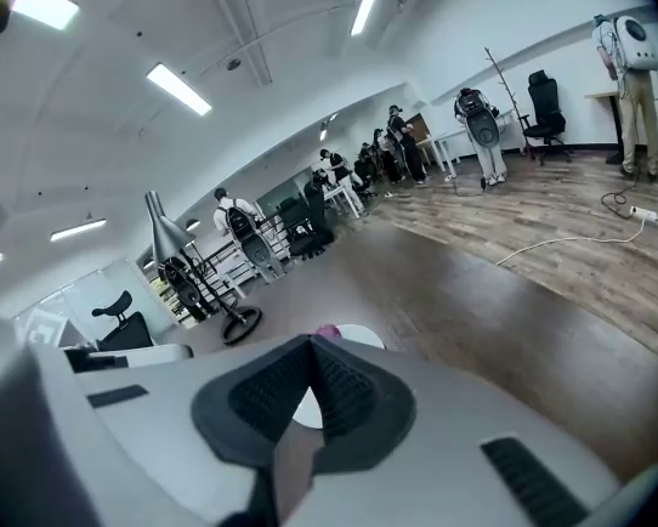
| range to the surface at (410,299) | 28.6 cm |
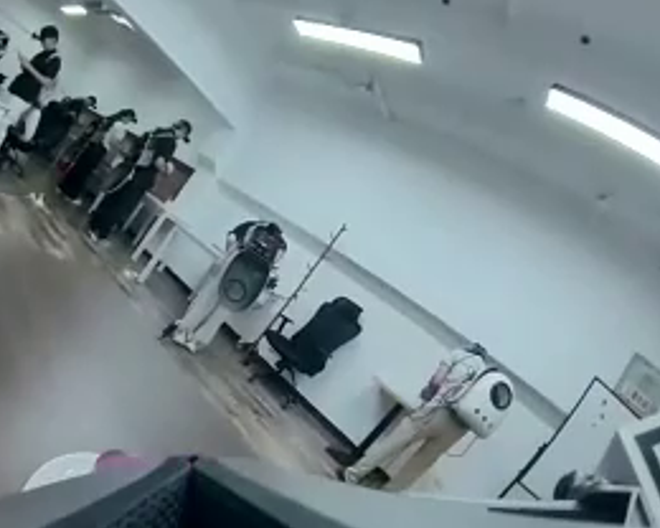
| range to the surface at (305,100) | 473.5 cm |
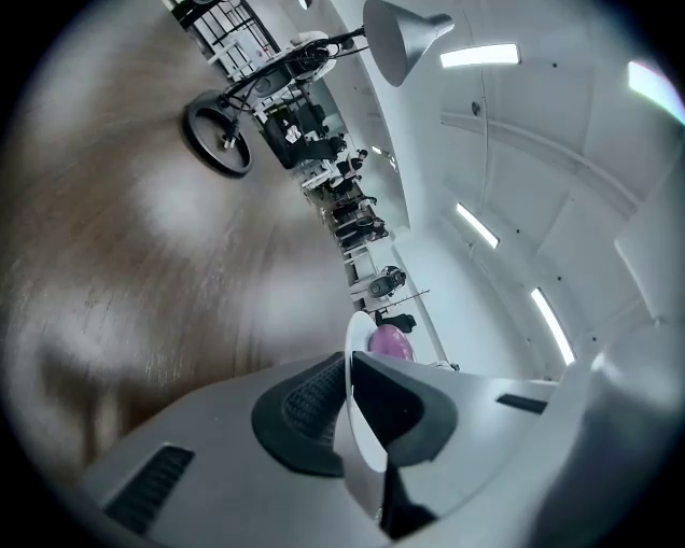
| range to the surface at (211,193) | 15.8 cm |
